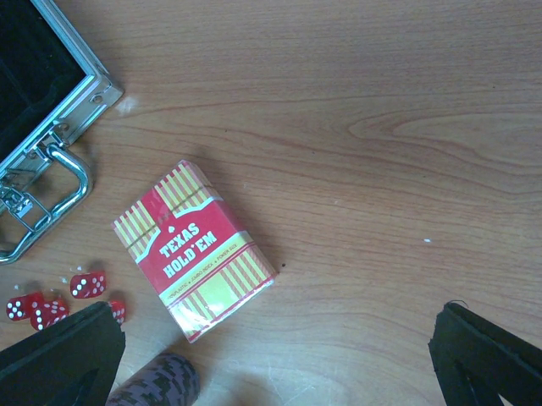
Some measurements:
How far in the gripper's pointing direction does the red die at pixel column 19, row 308 lie beyond the fingertips?
(A) 9.7 centimetres
(B) 6.3 centimetres
(C) 23.0 centimetres
(D) 15.0 centimetres

A

If the hand keeps moving straight where it points, how far until the fingertips are level with the dice at pixel column 52, row 312?
(A) 9.8 centimetres
(B) 14.0 centimetres

A

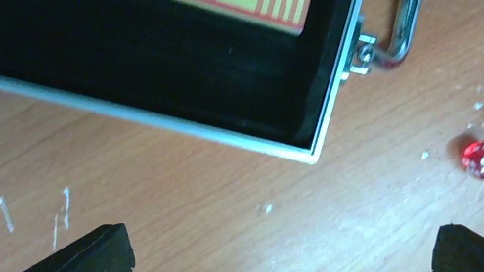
How far in the gripper's pointing direction does the red die at pixel column 482, row 158 lie beyond the fingertips?
(A) 10.1 centimetres
(B) 5.9 centimetres

A

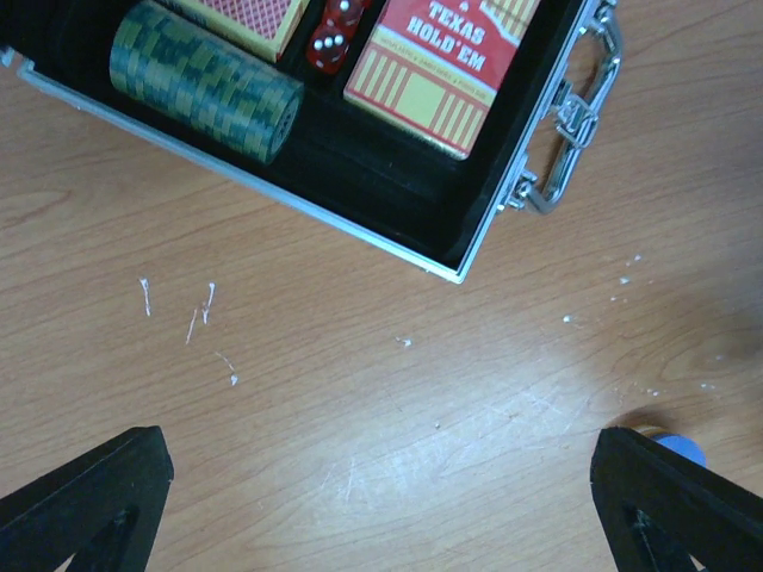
How far in the gripper's pointing direction does the case at pixel column 348, row 169 lie beyond the fingertips?
(A) 16.3 centimetres
(B) 72.6 centimetres
(C) 34.4 centimetres
(D) 152.9 centimetres

A

